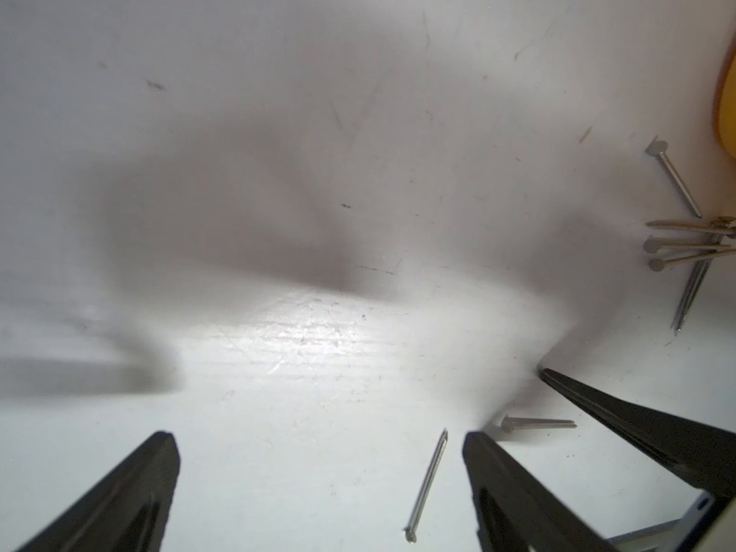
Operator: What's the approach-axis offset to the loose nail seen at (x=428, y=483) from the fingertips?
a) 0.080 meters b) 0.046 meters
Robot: b
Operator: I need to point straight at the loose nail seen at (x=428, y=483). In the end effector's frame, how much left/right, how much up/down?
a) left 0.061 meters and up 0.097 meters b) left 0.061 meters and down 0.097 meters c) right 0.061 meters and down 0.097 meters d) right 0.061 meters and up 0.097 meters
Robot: c
